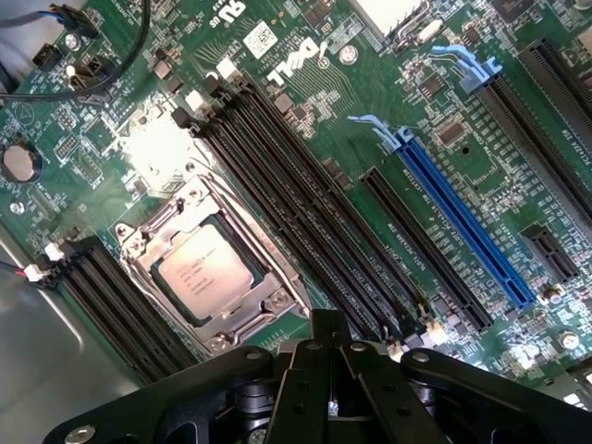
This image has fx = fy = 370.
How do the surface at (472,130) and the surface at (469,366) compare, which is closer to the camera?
The surface at (469,366)
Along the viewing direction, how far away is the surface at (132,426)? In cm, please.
Approximately 7.3 cm
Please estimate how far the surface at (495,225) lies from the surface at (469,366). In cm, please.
Approximately 8.8 cm
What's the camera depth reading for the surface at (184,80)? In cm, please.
Approximately 17.8 cm
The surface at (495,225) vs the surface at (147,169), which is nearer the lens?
The surface at (495,225)
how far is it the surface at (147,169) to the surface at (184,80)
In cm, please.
Approximately 5.0 cm
